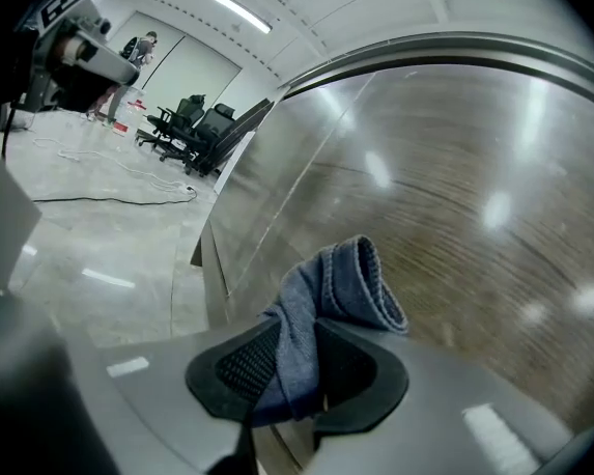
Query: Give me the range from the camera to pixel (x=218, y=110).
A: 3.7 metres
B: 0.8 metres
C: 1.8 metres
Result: C
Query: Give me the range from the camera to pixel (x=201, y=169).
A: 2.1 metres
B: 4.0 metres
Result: A
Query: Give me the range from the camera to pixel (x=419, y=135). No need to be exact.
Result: 0.1 metres
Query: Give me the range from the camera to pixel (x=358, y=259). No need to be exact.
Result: 0.1 metres
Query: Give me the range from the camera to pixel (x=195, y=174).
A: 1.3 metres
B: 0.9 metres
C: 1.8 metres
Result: C
